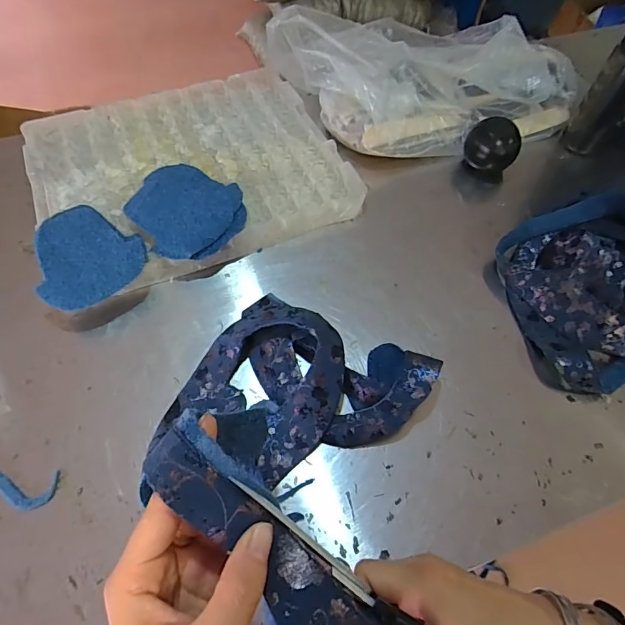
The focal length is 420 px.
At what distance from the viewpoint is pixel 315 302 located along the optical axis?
542 mm

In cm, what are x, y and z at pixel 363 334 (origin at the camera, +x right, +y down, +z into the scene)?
(6.4, 2.8, 52.1)

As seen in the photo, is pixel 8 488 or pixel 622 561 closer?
pixel 8 488

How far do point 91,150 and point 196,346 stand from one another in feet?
1.336

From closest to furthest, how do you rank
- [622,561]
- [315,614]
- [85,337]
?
[315,614], [85,337], [622,561]

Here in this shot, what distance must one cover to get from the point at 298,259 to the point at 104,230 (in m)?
0.262

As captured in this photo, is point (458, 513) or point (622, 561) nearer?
point (458, 513)

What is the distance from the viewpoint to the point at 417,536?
0.406 metres

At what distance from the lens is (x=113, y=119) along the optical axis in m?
0.707

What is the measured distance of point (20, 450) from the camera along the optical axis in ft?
1.444

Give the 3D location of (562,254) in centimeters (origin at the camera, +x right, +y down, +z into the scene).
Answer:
(33.7, -7.9, 55.9)

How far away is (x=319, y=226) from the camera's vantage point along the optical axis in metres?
0.612

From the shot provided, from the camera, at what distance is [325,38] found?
69.5cm

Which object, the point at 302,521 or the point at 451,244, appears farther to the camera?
the point at 451,244

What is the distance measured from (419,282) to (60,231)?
0.484 meters

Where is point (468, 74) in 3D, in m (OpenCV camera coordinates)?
(0.261, -0.400, 0.697)

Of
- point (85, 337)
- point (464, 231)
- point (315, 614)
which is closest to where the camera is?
point (315, 614)

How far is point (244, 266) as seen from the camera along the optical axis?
0.572 meters

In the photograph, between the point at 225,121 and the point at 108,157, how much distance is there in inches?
8.01

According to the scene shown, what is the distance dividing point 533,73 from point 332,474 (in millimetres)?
734

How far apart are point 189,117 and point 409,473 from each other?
66.3cm

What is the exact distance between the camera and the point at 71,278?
0.508 meters

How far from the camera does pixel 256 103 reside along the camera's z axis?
0.753 metres
